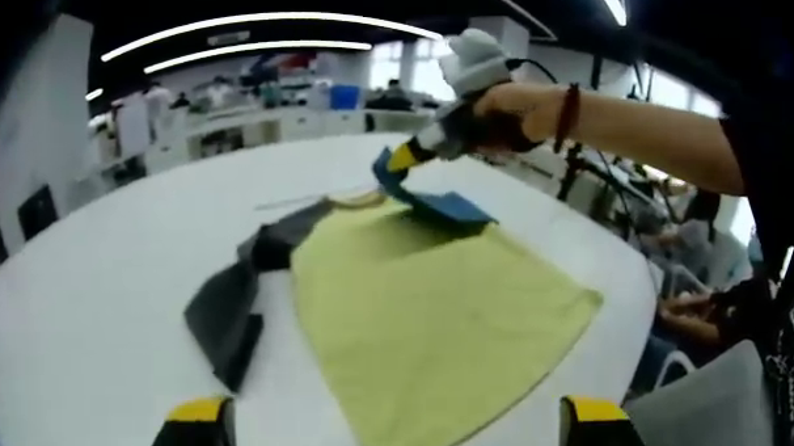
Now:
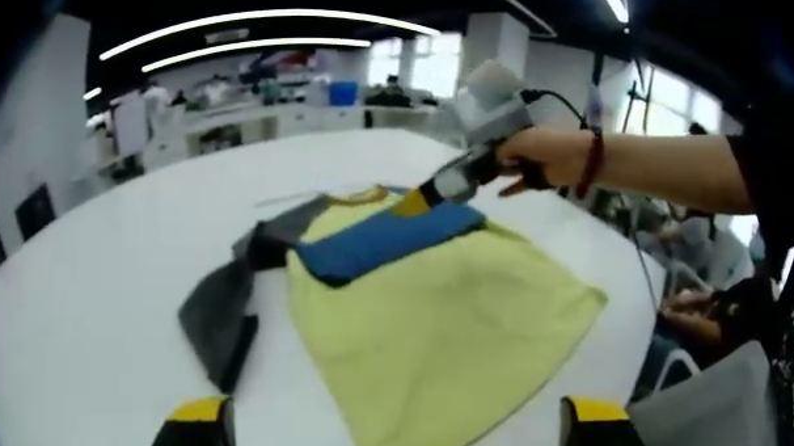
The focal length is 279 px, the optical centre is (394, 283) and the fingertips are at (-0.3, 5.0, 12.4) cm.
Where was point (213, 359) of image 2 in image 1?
[218, 357]
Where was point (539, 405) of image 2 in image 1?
[535, 403]
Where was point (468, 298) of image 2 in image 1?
[465, 298]
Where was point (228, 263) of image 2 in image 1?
[233, 264]
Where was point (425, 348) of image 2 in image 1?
[423, 346]
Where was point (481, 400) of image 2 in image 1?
[478, 397]
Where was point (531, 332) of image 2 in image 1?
[526, 332]
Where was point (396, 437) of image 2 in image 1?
[395, 432]
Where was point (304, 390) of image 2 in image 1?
[307, 386]
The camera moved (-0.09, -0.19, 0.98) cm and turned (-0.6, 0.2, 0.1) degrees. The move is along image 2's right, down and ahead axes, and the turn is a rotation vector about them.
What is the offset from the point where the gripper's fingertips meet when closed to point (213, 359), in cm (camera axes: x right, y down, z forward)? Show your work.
Match in image 1: (218, 357)
Lens distortion: too large to triangulate
Depth by eye ≈ 18.9 cm
Right of the camera ≈ -15.0 cm
Down from the camera ≈ 6.3 cm
Offset = (right, down, depth) − fingertips = (-15.0, 6.3, 18.9) − (-0.3, 5.0, 12.4) = (-14.7, 1.3, 6.5) cm
Between the fingers? no
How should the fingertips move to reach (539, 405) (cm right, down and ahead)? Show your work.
Match in image 1: (535, 403)
Lens distortion: too large to triangulate
Depth by eye ≈ 20.0 cm
Right of the camera ≈ 12.5 cm
Down from the camera ≈ 10.6 cm
Offset = (right, down, depth) − fingertips = (12.5, 10.6, 20.0) − (-0.3, 5.0, 12.4) = (12.8, 5.6, 7.6) cm
Between the fingers? no
